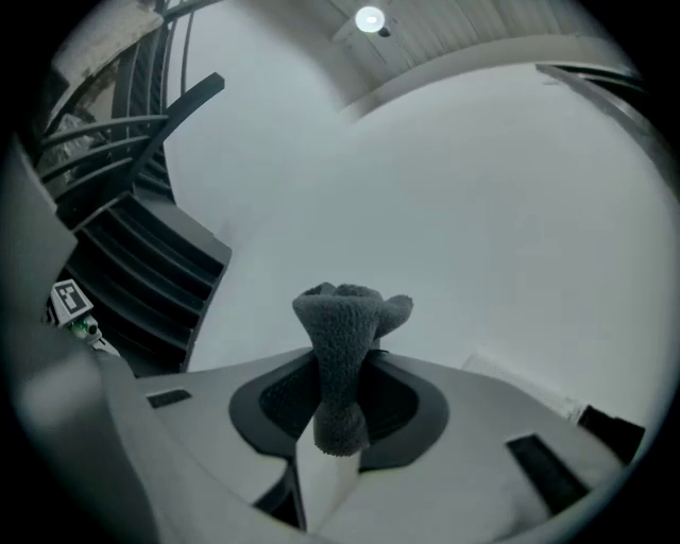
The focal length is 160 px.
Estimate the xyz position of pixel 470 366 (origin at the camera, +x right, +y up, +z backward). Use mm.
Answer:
(96, -74, -87)

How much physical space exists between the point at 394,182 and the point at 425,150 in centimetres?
11.9

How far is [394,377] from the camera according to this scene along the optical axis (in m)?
0.062

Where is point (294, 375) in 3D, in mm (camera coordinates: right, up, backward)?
(-22, -52, -66)

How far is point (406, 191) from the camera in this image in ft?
0.825

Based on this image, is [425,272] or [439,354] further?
[425,272]

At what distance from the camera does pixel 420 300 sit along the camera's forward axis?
0.145 meters

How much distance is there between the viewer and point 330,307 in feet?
0.251

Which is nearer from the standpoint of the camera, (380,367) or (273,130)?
(380,367)

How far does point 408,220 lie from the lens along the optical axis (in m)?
0.213

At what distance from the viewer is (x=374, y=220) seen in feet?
0.866

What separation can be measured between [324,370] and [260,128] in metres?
2.276

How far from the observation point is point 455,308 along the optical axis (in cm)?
11.9

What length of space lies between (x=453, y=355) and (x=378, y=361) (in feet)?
0.246

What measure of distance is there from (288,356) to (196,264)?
1.662 m

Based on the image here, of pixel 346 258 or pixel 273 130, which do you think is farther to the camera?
pixel 273 130

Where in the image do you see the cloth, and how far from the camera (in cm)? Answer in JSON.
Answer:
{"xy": [340, 355], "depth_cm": 7.7}

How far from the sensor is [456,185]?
18.6cm
